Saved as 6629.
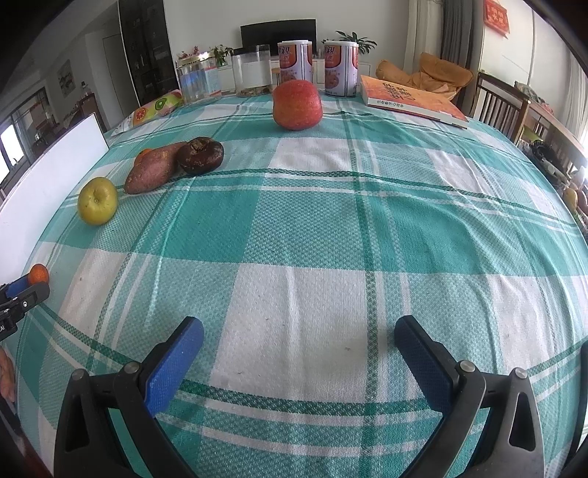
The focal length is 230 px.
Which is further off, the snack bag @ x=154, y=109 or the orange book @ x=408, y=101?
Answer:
Of the pair the snack bag @ x=154, y=109 and the orange book @ x=408, y=101, the one farther out is the snack bag.
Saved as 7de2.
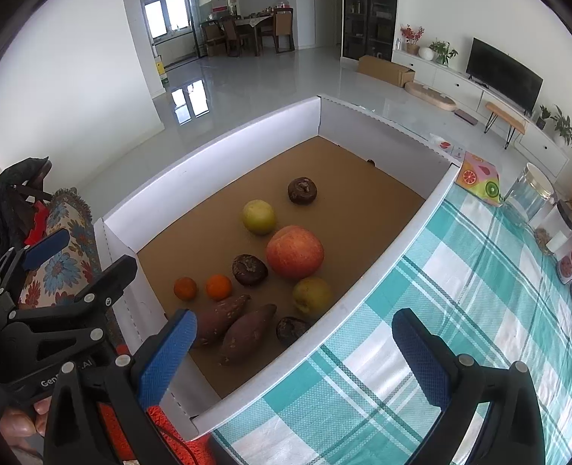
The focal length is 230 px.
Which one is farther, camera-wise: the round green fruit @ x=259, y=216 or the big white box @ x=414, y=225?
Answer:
Ranking the round green fruit @ x=259, y=216 and the big white box @ x=414, y=225 by depth, the farther comes out as the round green fruit.
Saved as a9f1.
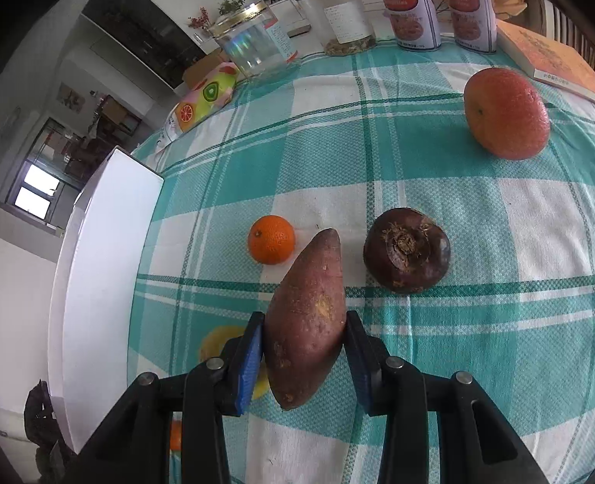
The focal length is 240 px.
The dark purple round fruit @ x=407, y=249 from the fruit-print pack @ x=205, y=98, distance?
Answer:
From the dark purple round fruit @ x=407, y=249 to the fruit-print pack @ x=205, y=98 it is 36.3 centimetres.
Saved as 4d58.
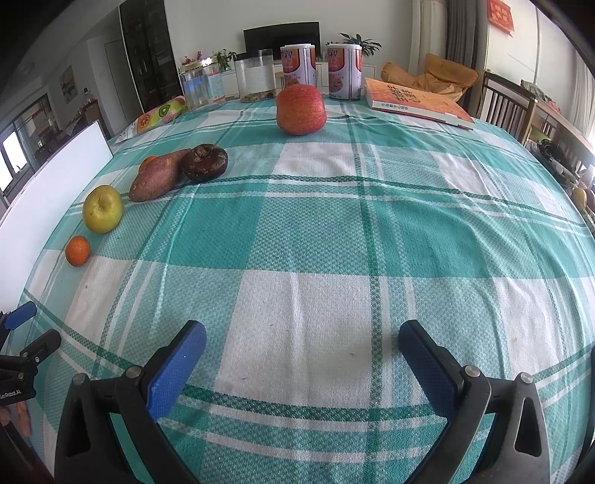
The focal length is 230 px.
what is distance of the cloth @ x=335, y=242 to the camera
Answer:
From the look of it, the cloth @ x=335, y=242 is 14.8 centimetres from the camera.
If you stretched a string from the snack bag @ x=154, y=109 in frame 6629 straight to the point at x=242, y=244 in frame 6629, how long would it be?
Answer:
The point at x=242, y=244 in frame 6629 lies at a distance from the snack bag @ x=154, y=109 in frame 6629 of about 48.4 centimetres.
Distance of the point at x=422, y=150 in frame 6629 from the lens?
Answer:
The depth of the point at x=422, y=150 in frame 6629 is 21.8 centimetres.
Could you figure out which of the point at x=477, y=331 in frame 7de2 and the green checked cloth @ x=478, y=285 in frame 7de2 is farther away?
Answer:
Of the point at x=477, y=331 in frame 7de2 and the green checked cloth @ x=478, y=285 in frame 7de2, the camera is farther from the green checked cloth @ x=478, y=285 in frame 7de2.
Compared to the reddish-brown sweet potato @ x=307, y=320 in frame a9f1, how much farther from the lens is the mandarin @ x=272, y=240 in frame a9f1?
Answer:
Along the depth axis, the mandarin @ x=272, y=240 in frame a9f1 lies beyond the reddish-brown sweet potato @ x=307, y=320 in frame a9f1 by 6.2 centimetres.
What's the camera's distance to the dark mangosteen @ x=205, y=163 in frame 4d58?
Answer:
The camera is separated from the dark mangosteen @ x=205, y=163 in frame 4d58 by 19.3 centimetres.
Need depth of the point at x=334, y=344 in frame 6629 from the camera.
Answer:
Seen from the camera, the point at x=334, y=344 in frame 6629 lies at a depth of 10.6 centimetres.
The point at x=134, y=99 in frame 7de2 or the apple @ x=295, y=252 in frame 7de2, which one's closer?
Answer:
Of the apple @ x=295, y=252 in frame 7de2 and the point at x=134, y=99 in frame 7de2, the lower depth value goes to the apple @ x=295, y=252 in frame 7de2.
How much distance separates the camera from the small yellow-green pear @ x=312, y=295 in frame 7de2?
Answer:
The distance from the camera to the small yellow-green pear @ x=312, y=295 in frame 7de2 is 24.1 centimetres.
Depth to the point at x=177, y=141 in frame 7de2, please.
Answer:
The point at x=177, y=141 in frame 7de2 appears at a camera distance of 155.4 centimetres.
